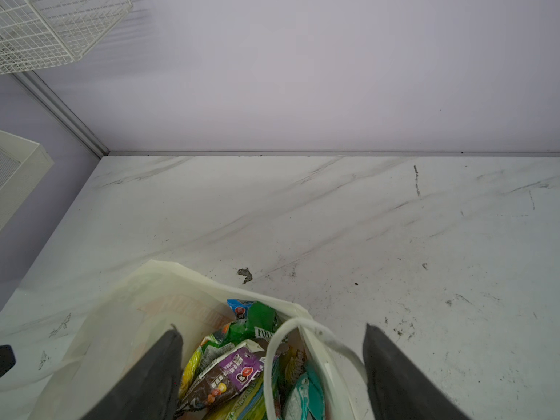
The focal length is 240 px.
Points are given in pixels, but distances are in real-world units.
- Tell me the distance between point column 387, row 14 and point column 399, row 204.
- approximately 29.0 centimetres
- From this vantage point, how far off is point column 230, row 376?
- approximately 17.4 centimetres
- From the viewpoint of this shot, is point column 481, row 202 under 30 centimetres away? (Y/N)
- N
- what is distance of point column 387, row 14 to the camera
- approximately 34.6 centimetres
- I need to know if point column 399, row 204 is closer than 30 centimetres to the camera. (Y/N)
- N
